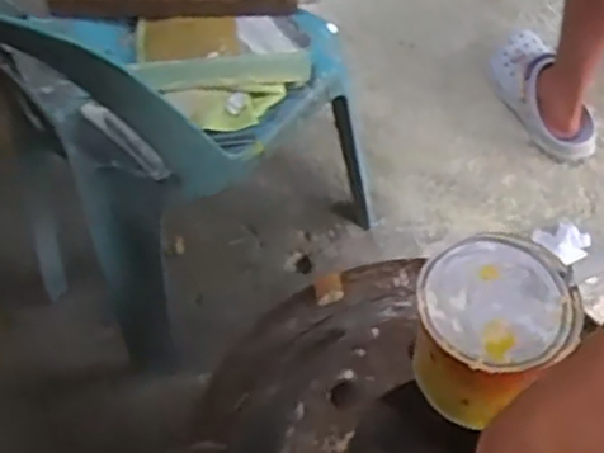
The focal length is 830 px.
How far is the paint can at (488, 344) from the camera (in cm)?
89.6
